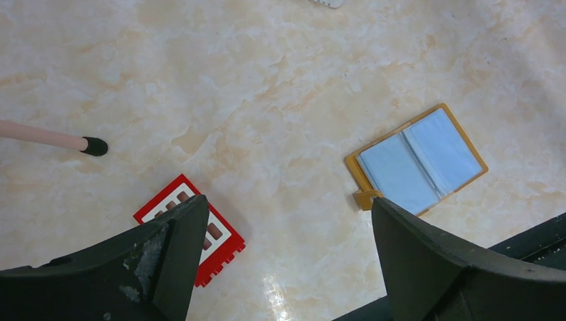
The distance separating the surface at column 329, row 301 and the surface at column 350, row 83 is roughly 26.3 cm.
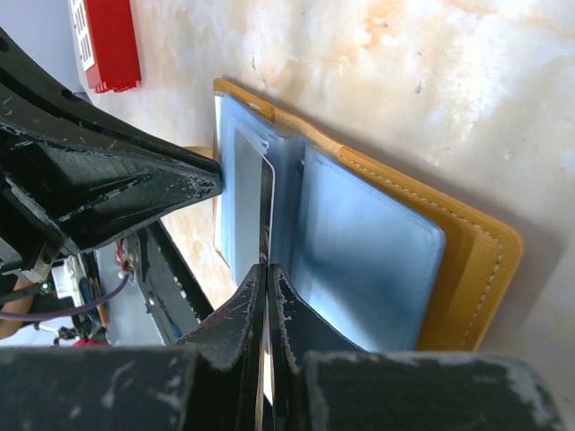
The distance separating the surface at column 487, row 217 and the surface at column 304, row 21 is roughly 9.1 cm.
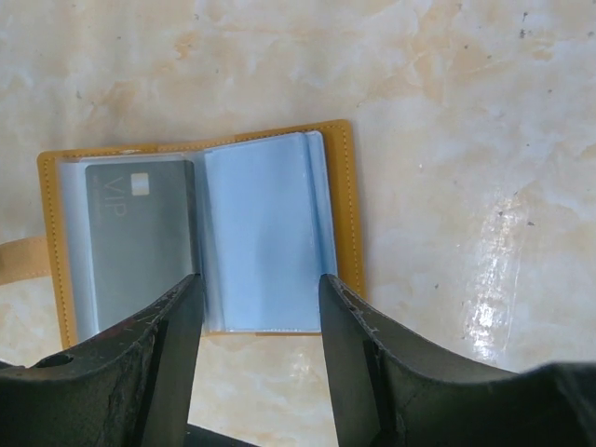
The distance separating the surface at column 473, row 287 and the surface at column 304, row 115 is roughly 11.3 cm.
